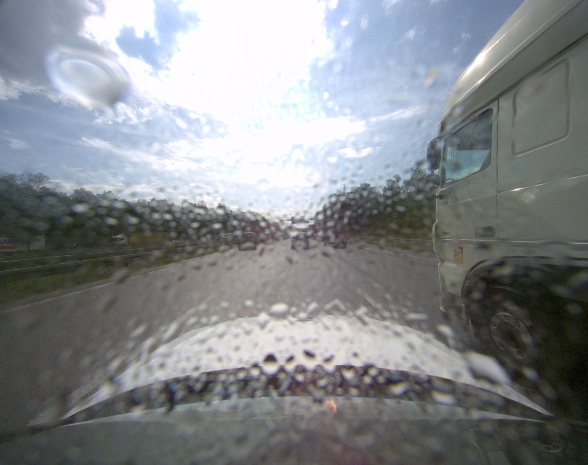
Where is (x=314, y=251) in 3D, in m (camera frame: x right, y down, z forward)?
(1.34, 1.62, 17.59)

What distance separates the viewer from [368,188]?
53.3 metres

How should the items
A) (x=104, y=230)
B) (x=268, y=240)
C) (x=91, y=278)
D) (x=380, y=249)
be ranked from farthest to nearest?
(x=104, y=230), (x=268, y=240), (x=380, y=249), (x=91, y=278)

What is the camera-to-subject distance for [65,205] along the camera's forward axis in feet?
193

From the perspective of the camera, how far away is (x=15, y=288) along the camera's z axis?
6191 mm

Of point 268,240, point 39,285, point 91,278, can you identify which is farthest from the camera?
point 268,240

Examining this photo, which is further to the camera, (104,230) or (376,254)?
(104,230)

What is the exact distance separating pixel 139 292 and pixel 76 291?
6.02 feet

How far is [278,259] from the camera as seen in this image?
12.9m

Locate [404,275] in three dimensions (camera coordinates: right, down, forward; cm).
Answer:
(364, 149, 752)

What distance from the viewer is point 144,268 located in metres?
9.92

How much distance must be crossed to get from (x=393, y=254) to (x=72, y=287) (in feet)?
50.4

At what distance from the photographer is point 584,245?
1646 mm

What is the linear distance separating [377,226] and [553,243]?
47.2m

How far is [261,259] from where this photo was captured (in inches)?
506

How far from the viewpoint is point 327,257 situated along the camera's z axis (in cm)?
1352

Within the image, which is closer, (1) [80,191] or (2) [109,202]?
(2) [109,202]

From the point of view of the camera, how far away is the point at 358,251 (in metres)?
16.6

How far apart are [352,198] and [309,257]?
4546cm

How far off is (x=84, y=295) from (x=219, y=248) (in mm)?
14038

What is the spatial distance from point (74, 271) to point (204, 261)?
18.3 ft

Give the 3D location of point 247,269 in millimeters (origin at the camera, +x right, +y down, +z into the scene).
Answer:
(-2186, 1620, 9537)

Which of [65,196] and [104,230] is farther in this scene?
[65,196]
